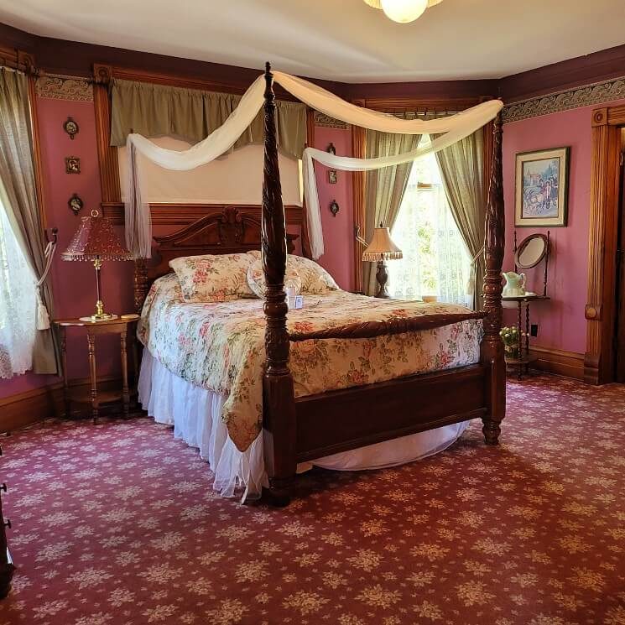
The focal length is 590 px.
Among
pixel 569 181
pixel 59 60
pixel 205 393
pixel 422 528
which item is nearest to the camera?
pixel 422 528

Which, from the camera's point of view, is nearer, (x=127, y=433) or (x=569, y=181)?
(x=127, y=433)

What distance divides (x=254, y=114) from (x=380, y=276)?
2507 mm

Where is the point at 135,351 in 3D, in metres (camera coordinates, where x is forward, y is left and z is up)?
(4.74, 1.42, -0.31)

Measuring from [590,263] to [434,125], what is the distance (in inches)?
93.1

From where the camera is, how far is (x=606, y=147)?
4844 millimetres

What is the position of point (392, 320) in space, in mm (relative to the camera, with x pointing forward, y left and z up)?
(3195, -430, -41)

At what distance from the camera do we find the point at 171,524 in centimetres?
274

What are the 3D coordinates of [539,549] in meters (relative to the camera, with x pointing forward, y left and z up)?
(2.44, -0.94, -0.98)

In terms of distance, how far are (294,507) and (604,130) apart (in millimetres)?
3982

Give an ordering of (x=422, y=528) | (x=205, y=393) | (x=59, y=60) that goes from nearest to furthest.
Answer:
(x=422, y=528), (x=205, y=393), (x=59, y=60)

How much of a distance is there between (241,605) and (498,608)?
35.7 inches

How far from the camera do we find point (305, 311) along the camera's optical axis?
3717 mm

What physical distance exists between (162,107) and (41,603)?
3.72m

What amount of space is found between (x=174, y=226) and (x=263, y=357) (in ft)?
7.68

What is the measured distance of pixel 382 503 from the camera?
2891 millimetres

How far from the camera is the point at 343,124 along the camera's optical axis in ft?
18.5

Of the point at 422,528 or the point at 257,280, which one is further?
the point at 257,280

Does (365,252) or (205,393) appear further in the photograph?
(365,252)

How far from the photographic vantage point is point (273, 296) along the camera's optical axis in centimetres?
281

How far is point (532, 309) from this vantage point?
5.57 metres

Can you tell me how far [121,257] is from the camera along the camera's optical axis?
13.8 ft

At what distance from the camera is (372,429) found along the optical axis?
10.4 ft
